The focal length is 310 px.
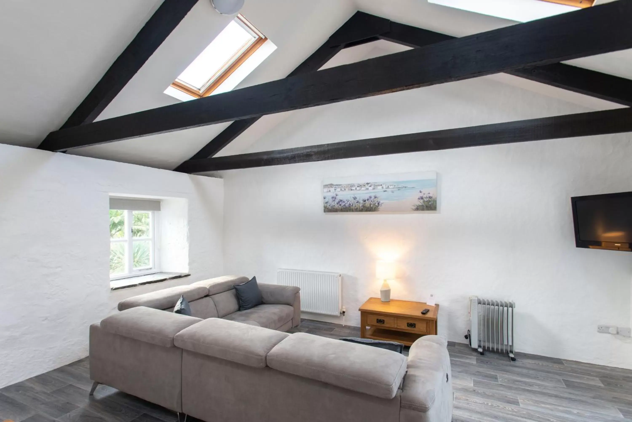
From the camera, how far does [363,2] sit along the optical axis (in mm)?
3248

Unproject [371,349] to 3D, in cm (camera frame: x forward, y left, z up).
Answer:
(183, -33, -81)

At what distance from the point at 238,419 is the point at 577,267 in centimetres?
371

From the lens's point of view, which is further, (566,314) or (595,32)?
(566,314)

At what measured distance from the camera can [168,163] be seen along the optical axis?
15.4 ft

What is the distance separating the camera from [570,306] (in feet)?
11.3

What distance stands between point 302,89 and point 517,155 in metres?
2.98

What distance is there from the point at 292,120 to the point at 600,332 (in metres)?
4.66

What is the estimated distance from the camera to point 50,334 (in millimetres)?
3186

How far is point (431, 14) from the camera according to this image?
2809 millimetres

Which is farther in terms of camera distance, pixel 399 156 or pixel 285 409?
pixel 399 156

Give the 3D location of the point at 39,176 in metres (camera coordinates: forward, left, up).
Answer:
(3.15, 2.79, 0.35)

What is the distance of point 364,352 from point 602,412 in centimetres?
226

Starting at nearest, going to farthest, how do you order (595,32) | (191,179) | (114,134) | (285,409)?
(595,32) → (285,409) → (114,134) → (191,179)

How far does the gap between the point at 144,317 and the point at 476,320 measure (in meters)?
3.46

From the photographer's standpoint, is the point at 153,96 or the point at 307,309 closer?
the point at 153,96

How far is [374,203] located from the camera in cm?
436

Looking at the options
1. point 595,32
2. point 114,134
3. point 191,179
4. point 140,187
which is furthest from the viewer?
point 191,179

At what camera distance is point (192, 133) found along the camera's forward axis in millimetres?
4242

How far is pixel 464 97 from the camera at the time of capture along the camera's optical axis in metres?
3.92

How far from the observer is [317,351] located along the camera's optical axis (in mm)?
1820

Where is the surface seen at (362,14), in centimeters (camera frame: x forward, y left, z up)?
(352, -52, 222)

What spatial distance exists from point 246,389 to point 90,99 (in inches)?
116
